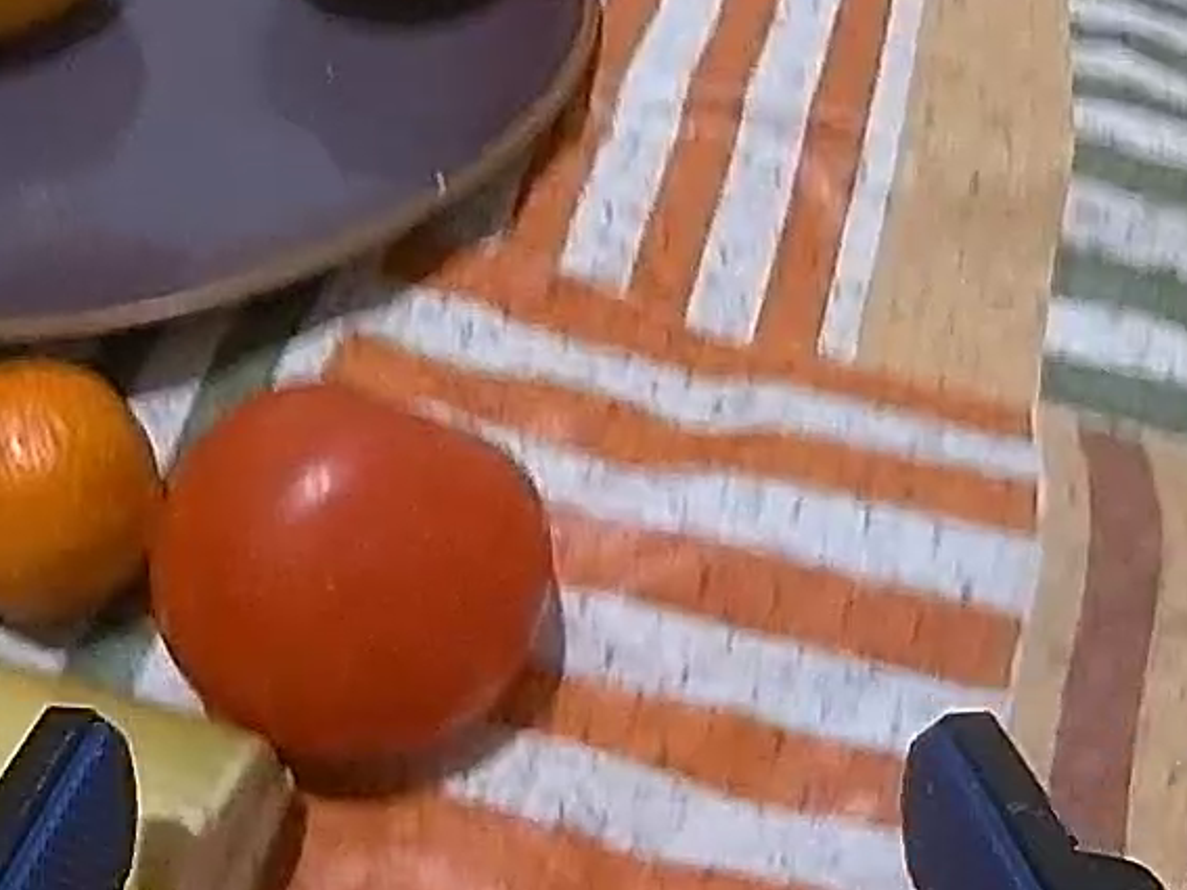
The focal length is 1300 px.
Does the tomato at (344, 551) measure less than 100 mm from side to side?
yes

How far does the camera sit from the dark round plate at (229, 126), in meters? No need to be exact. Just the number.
0.25

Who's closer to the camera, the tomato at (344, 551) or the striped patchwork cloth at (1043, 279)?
tomato

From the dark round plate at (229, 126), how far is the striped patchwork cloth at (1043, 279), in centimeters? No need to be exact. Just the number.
16

